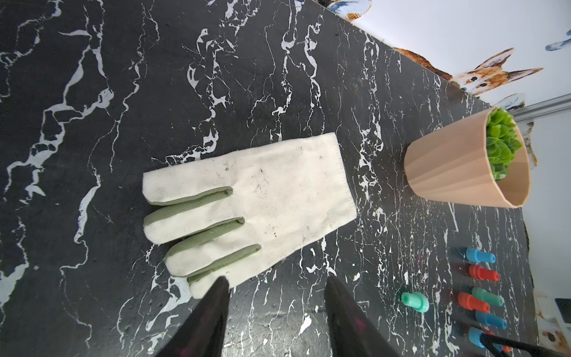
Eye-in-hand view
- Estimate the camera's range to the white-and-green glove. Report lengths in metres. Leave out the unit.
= 0.241
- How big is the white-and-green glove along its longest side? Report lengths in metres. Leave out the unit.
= 0.256
